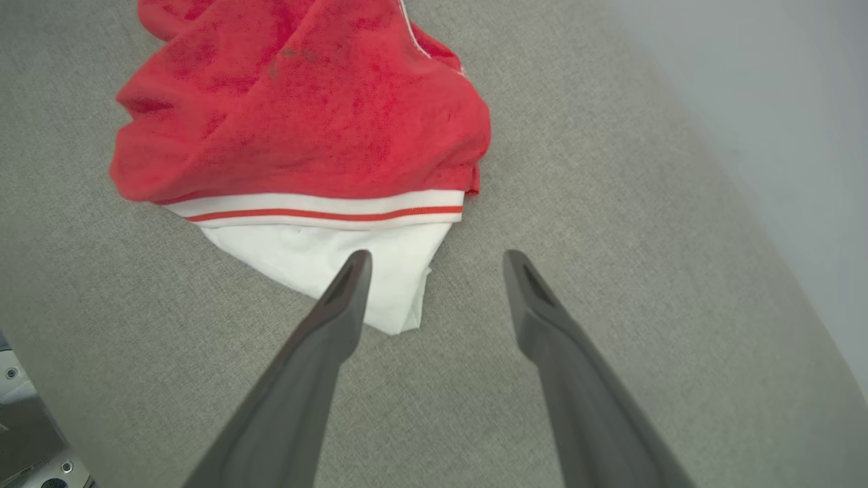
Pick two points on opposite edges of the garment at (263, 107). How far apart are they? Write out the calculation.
True size ≈ 15.9 cm
Edge pixels: (151, 57), (463, 197)
Size in the image = sqrt((463 - 151)^2 + (197 - 57)^2) = 342 px
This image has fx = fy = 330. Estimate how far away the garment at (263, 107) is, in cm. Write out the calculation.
Depth = focal length * true size / size in the image = 330 * 15.9 / 342 = 15.3 cm
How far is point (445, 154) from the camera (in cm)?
15.8
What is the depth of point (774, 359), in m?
0.253
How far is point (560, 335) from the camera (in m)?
0.073
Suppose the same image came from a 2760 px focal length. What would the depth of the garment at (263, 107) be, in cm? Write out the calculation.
Depth = focal length * true size / size in the image = 2760 * 15.9 / 342 = 128.3 cm
